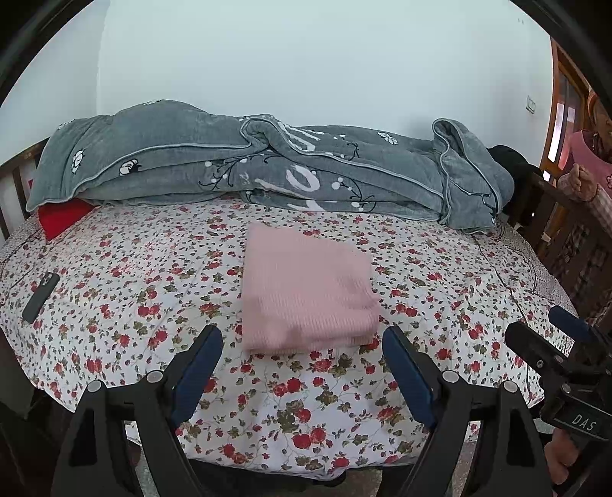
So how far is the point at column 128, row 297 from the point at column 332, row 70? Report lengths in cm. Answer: Somewhere around 95.4 centimeters.
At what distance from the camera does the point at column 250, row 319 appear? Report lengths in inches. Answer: Its depth is about 11.4 inches.
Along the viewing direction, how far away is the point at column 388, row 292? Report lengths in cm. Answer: The point at column 388, row 292 sits about 39.4 centimeters away.
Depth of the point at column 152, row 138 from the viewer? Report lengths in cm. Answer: 48.4 centimeters or so.
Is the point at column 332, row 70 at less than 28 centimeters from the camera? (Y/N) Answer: N
